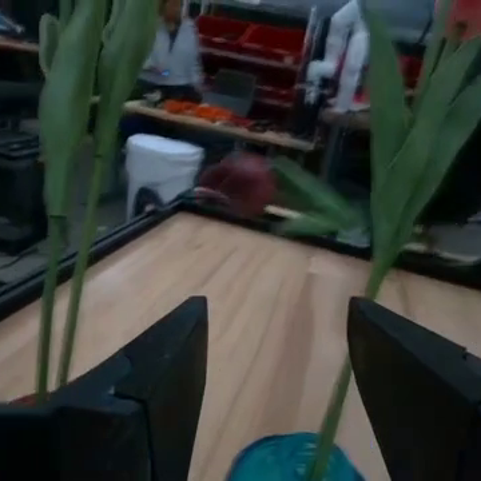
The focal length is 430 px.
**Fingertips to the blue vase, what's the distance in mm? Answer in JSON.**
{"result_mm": 118}

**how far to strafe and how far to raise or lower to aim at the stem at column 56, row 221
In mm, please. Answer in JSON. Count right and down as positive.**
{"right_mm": -87, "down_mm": -4}

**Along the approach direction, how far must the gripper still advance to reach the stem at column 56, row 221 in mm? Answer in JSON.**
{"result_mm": 72}

